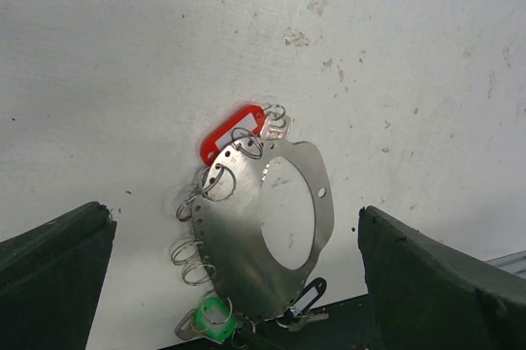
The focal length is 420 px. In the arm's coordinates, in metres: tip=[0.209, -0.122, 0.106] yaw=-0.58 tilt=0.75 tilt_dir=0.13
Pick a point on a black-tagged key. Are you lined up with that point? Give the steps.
Black-tagged key: at (307, 300)
Where the gripper would land if lowered straight down: (131, 133)
Error right in the image ≈ 0.143 m
Error up in the image ≈ -0.189 m
Image right, in the arm's axes = (cos(yaw), sin(yaw)) = (cos(-0.58), sin(-0.58)) = (0.836, -0.548)
Image up, in the arm's axes = (-sin(yaw), cos(yaw)) = (0.548, 0.836)
Move = error right · image right + error up · image up = 0.143 · (0.836, -0.548) + (-0.189) · (0.548, 0.836) = (0.016, -0.236) m
New position = tip + move = (0.209, -0.122) + (0.016, -0.236) = (0.225, -0.358) m
Length of the move = √(0.016² + (-0.236)²) = 0.237 m
Lined up (within 0.02 m)? 0.237 ≥ 0.02, so no
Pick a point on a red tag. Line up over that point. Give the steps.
Red tag: at (226, 129)
Where the gripper would land if lowered straight down: (131, 133)
Error right in the image ≈ 0.059 m
Error up in the image ≈ -0.009 m
Image right, in the arm's axes = (cos(yaw), sin(yaw)) = (cos(-0.58), sin(-0.58)) = (0.836, -0.548)
Image up, in the arm's axes = (-sin(yaw), cos(yaw)) = (0.548, 0.836)
Move = error right · image right + error up · image up = 0.059 · (0.836, -0.548) + (-0.009) · (0.548, 0.836) = (0.044, -0.040) m
New position = tip + move = (0.209, -0.122) + (0.044, -0.040) = (0.253, -0.162) m
Length of the move = √(0.044² + (-0.040)²) = 0.059 m
Lined up before moving (within 0.02 m)? 0.059 ≥ 0.02, so no
